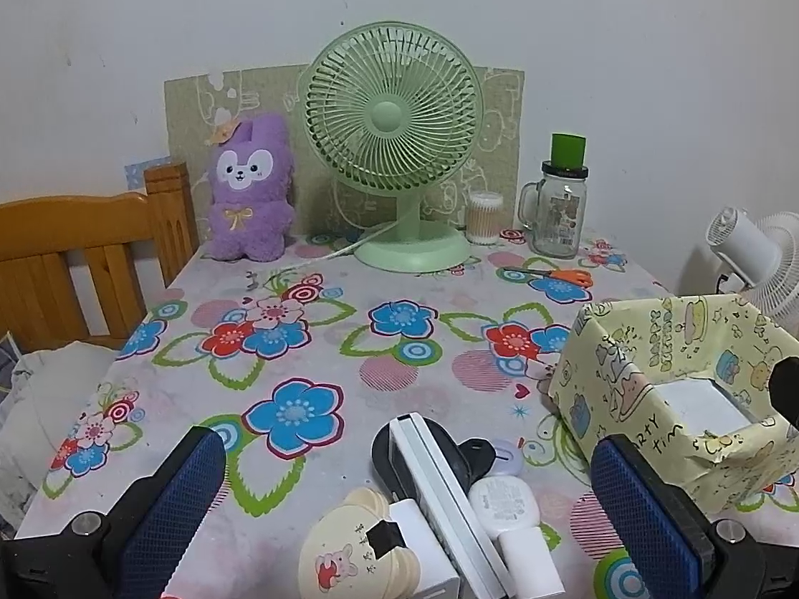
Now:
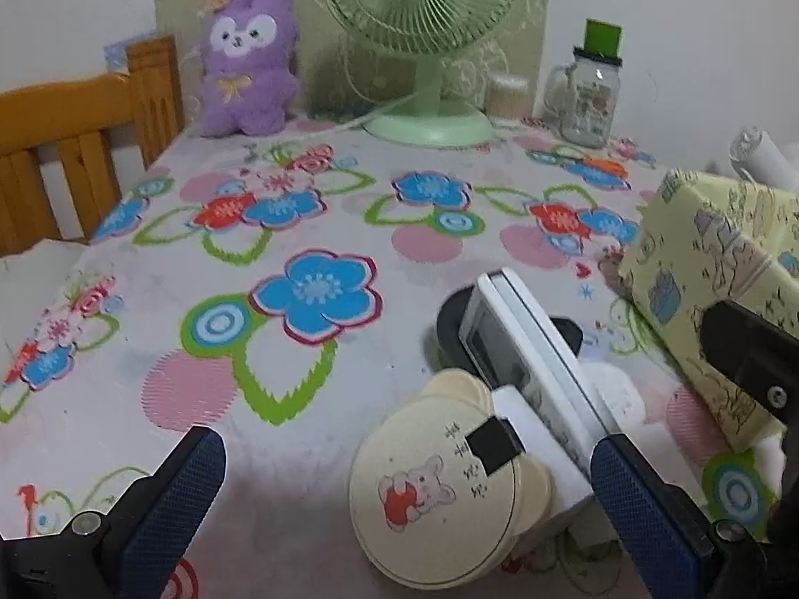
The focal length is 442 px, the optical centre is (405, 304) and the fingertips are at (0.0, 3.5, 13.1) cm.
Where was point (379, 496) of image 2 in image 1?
[315, 569]
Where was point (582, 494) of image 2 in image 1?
[446, 577]
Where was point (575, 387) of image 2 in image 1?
[452, 503]
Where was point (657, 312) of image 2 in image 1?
[576, 427]
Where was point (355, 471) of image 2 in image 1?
[302, 551]
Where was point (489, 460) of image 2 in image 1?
[378, 549]
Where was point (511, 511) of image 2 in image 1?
[388, 584]
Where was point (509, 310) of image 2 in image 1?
[409, 445]
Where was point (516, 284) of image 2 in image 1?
[418, 424]
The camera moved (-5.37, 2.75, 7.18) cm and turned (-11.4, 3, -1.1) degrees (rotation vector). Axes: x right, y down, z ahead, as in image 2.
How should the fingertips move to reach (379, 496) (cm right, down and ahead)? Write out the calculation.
Same point in image 1: (315, 569)
Lens distortion: too large to triangulate
Estimated depth: about 15.3 cm
Right of the camera: about -1.0 cm
Down from the camera: about 7.2 cm
From the fingertips = (right, down, depth) - fingertips = (-1.0, 7.2, 15.3) - (0.0, 3.5, 13.1) = (-1.0, 3.7, 2.2) cm
Between the fingers? no
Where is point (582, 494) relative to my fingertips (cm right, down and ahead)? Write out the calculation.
Same point in image 1: (446, 577)
Lens distortion: too large to triangulate
Estimated depth: about 13.2 cm
Right of the camera: about 6.0 cm
Down from the camera: about 6.5 cm
From the fingertips = (right, down, depth) - fingertips = (6.0, 6.5, 13.2) - (0.0, 3.5, 13.1) = (6.0, 3.0, 0.1) cm
Between the fingers? no
